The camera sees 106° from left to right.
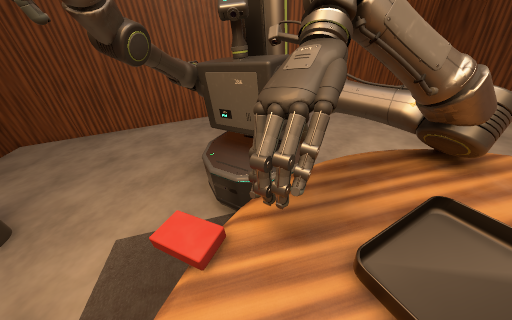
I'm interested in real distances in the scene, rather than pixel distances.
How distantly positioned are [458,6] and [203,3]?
103.97 inches

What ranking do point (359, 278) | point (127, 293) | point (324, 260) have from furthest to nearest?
point (127, 293) > point (324, 260) > point (359, 278)

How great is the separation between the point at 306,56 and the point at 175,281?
83.8cm

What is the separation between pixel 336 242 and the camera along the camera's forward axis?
25.4cm

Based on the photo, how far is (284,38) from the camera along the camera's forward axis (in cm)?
29.9

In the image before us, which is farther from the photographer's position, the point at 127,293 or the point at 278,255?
the point at 127,293

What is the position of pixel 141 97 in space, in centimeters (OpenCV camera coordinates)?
(-121.5, -66.3, 204.8)

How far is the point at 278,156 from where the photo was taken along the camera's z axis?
19.6cm

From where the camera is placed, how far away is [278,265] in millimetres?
236

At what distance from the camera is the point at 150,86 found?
2013 millimetres

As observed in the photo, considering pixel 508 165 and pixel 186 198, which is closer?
pixel 508 165

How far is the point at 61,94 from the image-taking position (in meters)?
1.888

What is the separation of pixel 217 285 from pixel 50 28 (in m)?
2.547

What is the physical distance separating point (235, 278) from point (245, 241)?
0.049 m

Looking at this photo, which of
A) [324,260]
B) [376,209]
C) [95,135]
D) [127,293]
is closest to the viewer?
[324,260]

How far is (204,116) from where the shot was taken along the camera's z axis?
2.290 meters

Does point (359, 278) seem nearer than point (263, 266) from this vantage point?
Yes

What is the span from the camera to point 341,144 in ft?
4.772

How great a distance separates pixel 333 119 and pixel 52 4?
2577mm

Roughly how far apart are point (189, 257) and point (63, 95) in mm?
2571

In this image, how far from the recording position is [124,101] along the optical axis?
80.05 inches

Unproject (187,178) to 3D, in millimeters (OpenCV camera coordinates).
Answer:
(-453, 122, 1275)

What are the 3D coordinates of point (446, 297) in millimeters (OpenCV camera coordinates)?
(188, 136, 191)
